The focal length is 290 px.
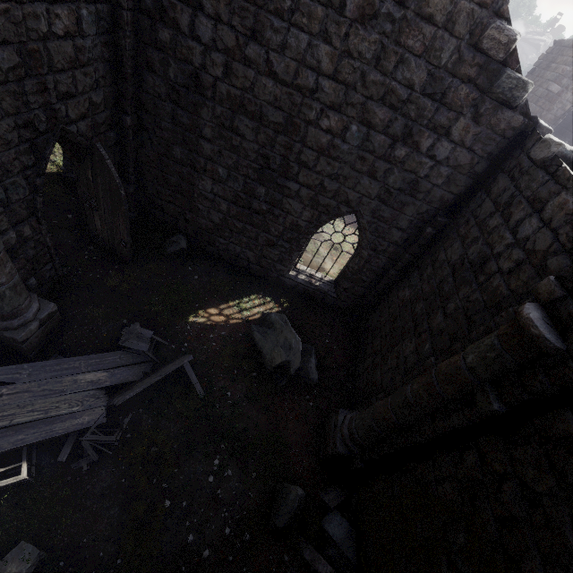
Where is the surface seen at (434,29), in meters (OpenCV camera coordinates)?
(2.72, -4.71, 5.26)

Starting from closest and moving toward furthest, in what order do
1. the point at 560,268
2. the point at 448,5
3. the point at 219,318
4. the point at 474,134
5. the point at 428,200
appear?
the point at 560,268, the point at 448,5, the point at 474,134, the point at 428,200, the point at 219,318

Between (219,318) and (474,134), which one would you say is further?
(219,318)

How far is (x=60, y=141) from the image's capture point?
610 cm

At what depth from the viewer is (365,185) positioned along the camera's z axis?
7363 mm

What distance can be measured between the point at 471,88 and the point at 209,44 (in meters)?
5.42

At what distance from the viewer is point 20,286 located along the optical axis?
18.2ft

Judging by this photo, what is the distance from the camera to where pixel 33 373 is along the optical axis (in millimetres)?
5504

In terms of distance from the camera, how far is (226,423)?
685cm

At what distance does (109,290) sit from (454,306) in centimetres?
866

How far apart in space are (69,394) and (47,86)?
5764 mm

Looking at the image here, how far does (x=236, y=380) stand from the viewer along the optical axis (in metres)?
7.55

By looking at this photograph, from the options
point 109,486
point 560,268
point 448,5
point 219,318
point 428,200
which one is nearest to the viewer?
point 560,268

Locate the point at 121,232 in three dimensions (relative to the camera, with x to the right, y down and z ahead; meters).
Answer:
(-4.45, -1.46, 7.72)

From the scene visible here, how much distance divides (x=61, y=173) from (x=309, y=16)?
9.39 meters

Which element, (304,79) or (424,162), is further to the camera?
(424,162)

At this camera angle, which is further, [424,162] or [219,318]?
[219,318]

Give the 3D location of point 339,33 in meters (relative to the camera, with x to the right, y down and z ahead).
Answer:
(1.02, -4.87, 5.51)

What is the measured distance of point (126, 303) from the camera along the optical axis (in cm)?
789

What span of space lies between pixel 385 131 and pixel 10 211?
780 centimetres

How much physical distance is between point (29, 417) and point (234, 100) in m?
7.66

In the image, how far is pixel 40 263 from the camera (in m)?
6.64

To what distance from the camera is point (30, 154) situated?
17.4ft
